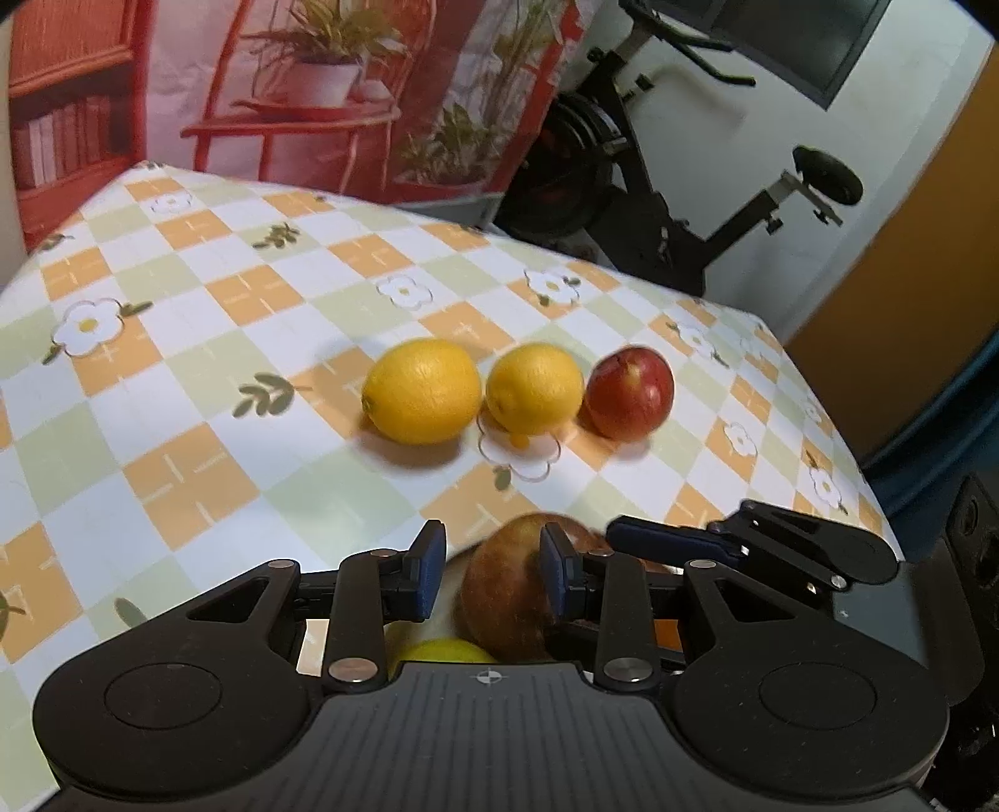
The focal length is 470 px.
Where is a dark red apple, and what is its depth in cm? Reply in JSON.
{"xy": [629, 390], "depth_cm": 28.9}
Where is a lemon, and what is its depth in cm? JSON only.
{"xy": [421, 393], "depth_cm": 22.6}
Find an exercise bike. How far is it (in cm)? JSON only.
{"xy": [563, 190], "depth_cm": 126.3}
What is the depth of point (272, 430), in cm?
23.0
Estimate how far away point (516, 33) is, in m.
0.785
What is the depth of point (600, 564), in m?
0.109
